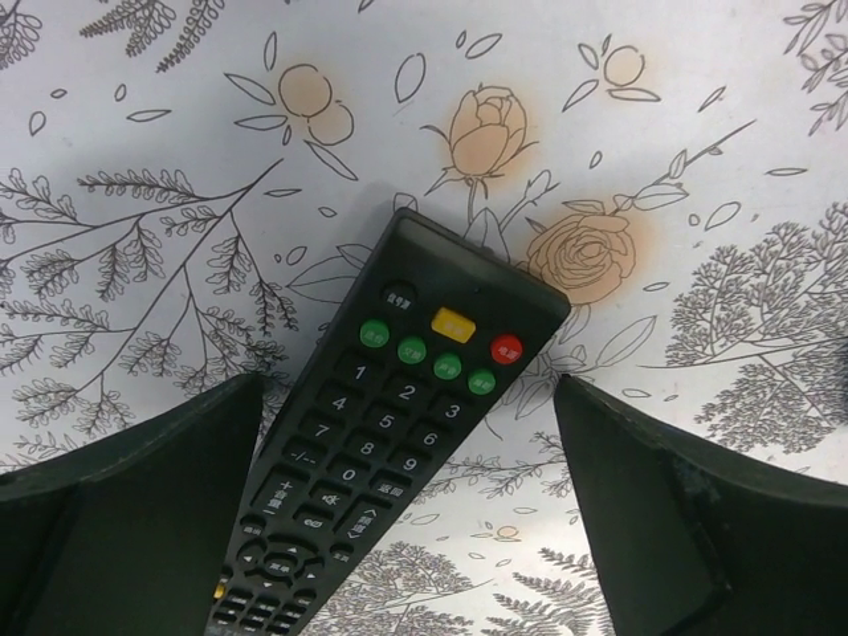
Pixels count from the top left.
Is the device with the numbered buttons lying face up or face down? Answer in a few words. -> Face up
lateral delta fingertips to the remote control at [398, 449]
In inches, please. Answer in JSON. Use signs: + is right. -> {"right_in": -0.1}
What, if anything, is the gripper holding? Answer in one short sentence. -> The gripper does not appear to be holding anything.
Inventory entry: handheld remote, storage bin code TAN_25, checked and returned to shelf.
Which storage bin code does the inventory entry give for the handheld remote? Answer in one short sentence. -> The storage bin code is TAN_25.
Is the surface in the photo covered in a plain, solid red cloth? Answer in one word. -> No
